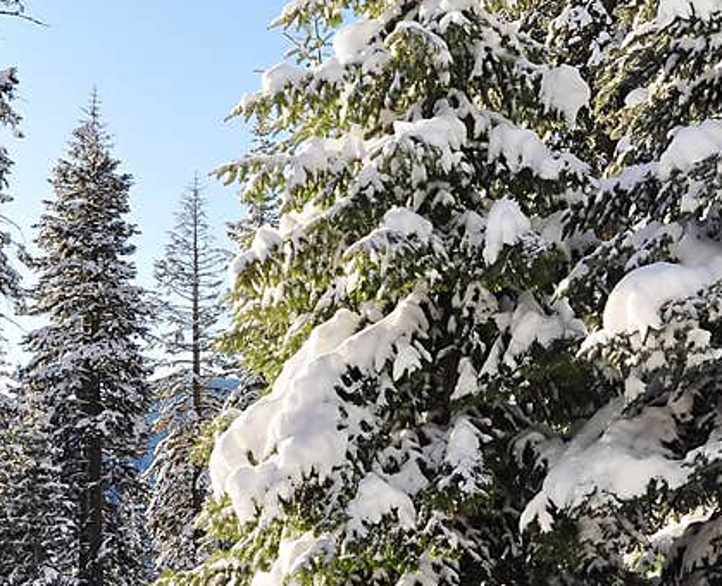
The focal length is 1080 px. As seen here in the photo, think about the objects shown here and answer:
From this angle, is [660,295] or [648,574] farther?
[648,574]

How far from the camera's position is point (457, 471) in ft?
27.0

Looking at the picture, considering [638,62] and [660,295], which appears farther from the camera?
[638,62]

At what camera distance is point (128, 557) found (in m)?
27.6

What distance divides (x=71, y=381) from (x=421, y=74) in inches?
747

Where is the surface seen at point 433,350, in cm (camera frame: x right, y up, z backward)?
(62, -49, -919)

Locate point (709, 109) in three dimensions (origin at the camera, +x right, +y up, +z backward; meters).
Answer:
(3.00, 1.58, -9.07)

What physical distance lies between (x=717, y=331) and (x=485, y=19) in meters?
3.41

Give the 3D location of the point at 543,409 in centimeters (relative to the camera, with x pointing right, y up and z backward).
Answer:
(158, -100, -928)

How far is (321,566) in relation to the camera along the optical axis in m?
8.19

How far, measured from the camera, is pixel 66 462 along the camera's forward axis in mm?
26830

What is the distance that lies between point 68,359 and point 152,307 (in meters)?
2.56

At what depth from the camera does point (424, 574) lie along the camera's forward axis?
27.7ft

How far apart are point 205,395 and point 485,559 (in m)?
21.6

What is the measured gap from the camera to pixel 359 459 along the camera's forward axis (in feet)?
27.8

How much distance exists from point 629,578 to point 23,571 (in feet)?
68.5

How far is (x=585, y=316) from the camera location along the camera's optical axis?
9637 mm

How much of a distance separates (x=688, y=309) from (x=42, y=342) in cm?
2236

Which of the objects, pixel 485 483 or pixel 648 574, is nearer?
pixel 485 483

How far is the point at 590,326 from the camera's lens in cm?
916

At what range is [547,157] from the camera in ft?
29.6
